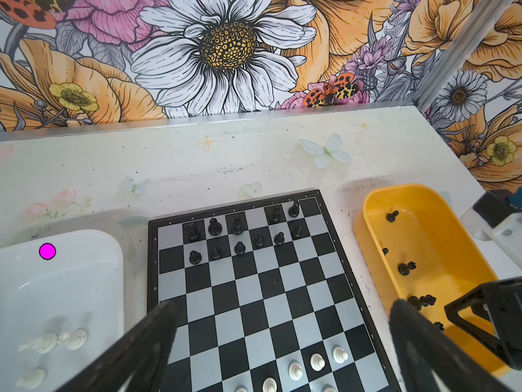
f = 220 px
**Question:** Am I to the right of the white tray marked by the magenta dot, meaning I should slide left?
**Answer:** Yes

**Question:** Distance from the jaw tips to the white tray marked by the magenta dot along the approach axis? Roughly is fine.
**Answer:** 6 inches

